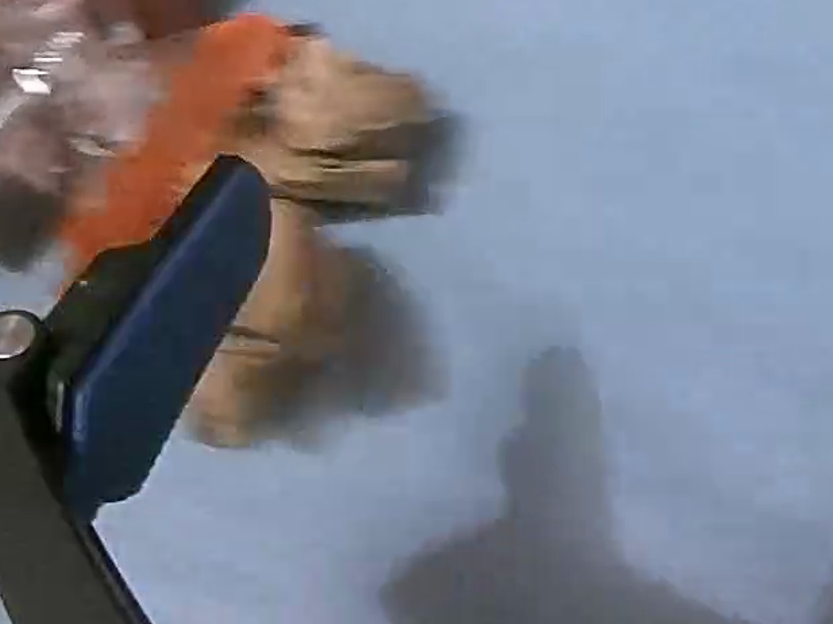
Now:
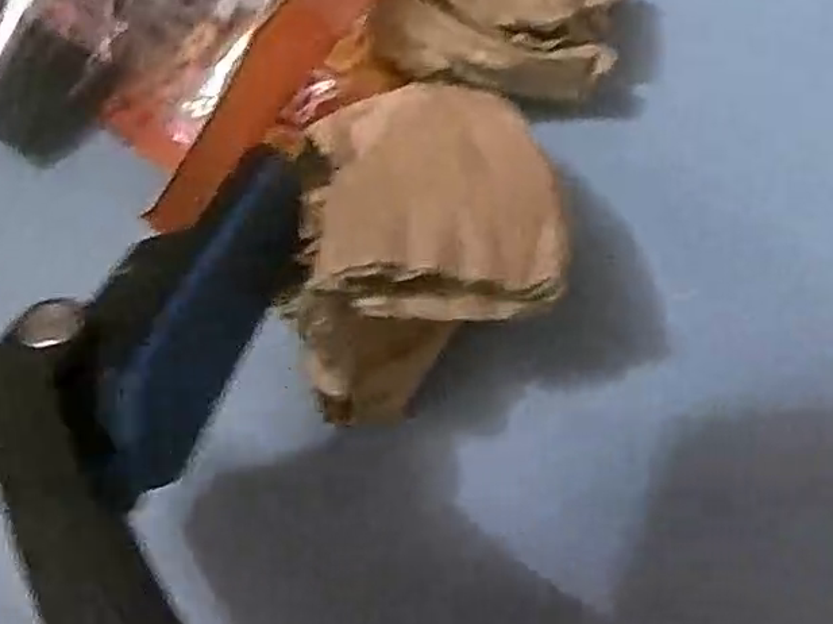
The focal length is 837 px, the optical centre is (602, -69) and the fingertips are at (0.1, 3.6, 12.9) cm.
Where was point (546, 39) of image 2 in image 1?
[339, 158]
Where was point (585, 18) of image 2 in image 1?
[371, 140]
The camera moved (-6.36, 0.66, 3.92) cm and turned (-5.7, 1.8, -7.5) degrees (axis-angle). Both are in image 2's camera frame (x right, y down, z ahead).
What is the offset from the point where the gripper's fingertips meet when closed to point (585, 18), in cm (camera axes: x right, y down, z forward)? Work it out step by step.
Same point in image 1: (371, 140)
Lens distortion: small
With the camera's turn undone = (371, 140) rotated by (5.7, -1.8, 7.5) degrees = (327, 22)
Parallax in x = 327 - 585 = -258 px
Pixels from centre = 327 - 602 = -275 px
Depth = (focal length * move right - pixels from centre * move ahead) / parallax = (837 * (-6.36) - (-275) * 3.92) / (-258) = (-5323.32 - (-1078)) / (-258) = -4245.32 / (-258) = 16.5 cm
Right of the camera = (x - centre x) * depth / focal length = (585 - 602) * 16.5 / 837 = -0.3 cm
Down from the camera = (y - centre y) * depth / focal length = (18 - (-69)) * 16.5 / 837 = 1.7 cm
From the fingertips = (right, down, depth) - fingertips = (-0.3, 1.7, 16.5) - (0.1, 3.6, 12.9) = (-0.4, -1.9, 3.6) cm
If I closed now, would that point be between the fingertips? no
